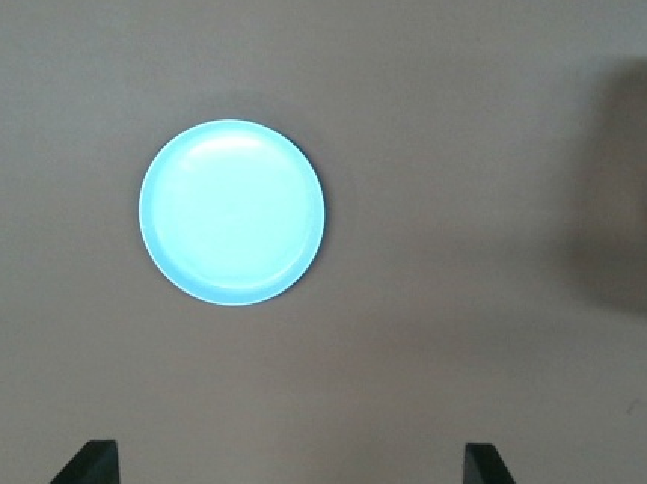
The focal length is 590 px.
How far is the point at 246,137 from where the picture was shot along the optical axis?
582 mm

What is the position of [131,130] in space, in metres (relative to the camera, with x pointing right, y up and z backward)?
(-0.193, 0.112, -0.591)

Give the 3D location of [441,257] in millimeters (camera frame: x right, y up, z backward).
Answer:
(121, -16, -603)

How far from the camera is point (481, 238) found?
1.966 feet

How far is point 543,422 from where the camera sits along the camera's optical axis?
0.625 m

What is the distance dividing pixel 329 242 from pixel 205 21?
9.79 inches

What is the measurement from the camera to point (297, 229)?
59.5cm

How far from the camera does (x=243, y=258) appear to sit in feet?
1.976

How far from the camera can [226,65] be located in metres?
0.581

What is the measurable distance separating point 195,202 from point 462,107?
28.4cm

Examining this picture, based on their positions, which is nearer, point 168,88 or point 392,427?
point 168,88

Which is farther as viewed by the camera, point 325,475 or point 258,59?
point 325,475

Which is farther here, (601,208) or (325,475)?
(325,475)

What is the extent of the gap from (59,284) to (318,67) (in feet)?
1.150

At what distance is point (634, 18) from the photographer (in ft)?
1.860

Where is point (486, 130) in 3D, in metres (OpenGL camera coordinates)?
(0.163, 0.111, -0.584)

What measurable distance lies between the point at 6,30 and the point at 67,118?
0.101 m

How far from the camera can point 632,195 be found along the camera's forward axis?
59.0 centimetres

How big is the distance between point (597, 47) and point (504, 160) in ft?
0.460

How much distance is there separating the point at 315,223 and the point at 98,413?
1.043 feet

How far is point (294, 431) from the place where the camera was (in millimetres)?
631
